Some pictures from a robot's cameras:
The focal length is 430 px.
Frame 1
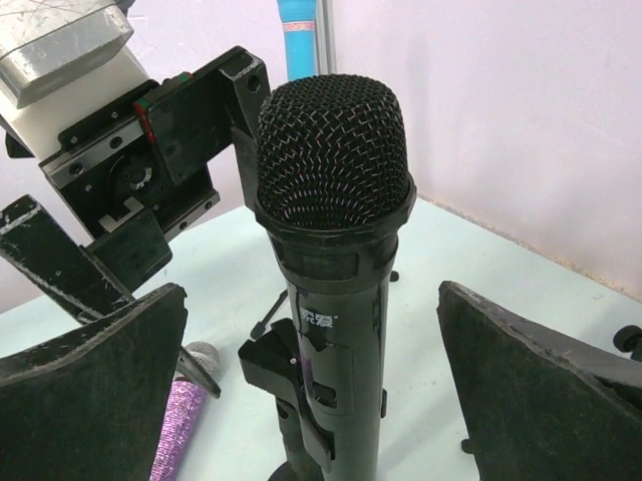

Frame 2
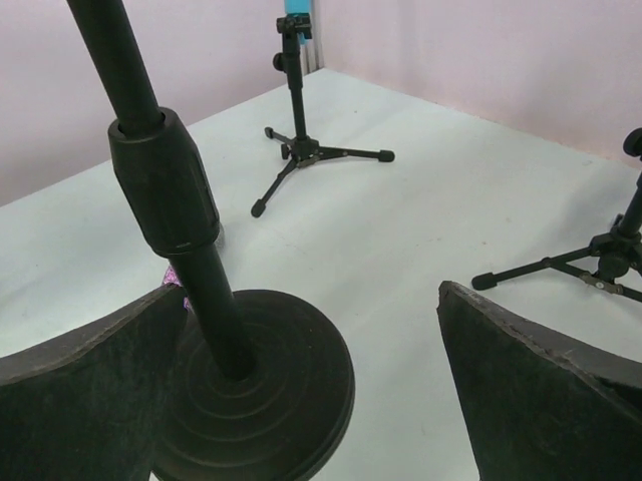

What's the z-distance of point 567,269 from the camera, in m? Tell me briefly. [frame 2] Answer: 0.399 m, roughly.
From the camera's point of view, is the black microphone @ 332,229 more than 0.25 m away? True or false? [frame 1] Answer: False.
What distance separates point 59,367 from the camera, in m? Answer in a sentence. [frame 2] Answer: It's 0.076 m away.
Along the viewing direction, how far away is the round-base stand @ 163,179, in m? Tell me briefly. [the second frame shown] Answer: Roughly 0.120 m from the viewpoint.
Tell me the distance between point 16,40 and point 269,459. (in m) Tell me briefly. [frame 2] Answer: Somewhere around 0.661 m.
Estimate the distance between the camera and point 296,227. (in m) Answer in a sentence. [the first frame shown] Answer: It's about 0.118 m away.
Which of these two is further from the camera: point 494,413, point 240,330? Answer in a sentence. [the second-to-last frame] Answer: I think point 240,330.
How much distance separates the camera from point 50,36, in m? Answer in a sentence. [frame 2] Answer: Point 50,36 sits about 0.594 m away.
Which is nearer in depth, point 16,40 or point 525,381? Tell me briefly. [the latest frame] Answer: Point 525,381.
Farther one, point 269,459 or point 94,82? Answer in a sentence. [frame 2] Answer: Point 94,82 is the more distant one.
